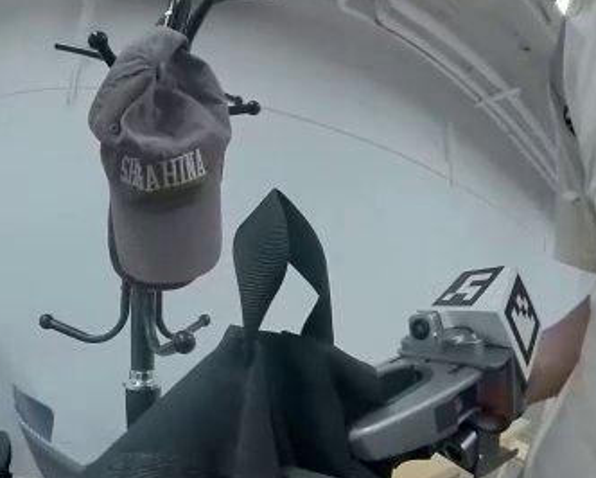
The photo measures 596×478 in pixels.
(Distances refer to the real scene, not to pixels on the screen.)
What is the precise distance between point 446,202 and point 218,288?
5.936 ft

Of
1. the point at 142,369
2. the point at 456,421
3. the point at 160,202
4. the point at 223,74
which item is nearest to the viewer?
the point at 456,421

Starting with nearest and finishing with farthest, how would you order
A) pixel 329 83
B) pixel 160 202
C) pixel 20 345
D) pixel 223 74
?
1. pixel 160 202
2. pixel 20 345
3. pixel 223 74
4. pixel 329 83

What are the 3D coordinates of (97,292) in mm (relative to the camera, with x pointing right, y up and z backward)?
(-891, -192, -993)

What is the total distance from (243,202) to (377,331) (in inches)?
44.19

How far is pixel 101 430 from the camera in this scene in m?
0.840

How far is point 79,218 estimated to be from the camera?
1.017 metres

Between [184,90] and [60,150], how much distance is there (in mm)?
1292

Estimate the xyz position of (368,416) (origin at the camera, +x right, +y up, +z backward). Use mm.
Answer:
(47, -101, -139)

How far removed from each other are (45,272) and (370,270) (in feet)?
5.760

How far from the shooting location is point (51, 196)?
96.9cm

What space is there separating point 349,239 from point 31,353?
178.9 cm

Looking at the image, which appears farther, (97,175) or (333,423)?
(97,175)

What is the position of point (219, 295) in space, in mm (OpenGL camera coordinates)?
(-373, -264, -1251)

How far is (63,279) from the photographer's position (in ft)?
3.053

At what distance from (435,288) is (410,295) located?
27.0 cm

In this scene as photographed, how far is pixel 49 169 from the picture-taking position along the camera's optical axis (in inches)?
38.79

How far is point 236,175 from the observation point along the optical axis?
140.5 cm

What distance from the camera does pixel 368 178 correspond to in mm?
1783

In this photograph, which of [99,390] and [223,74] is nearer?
[99,390]

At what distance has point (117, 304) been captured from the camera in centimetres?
102.4

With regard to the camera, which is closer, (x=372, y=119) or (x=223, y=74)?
(x=223, y=74)

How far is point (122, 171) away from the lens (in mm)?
211
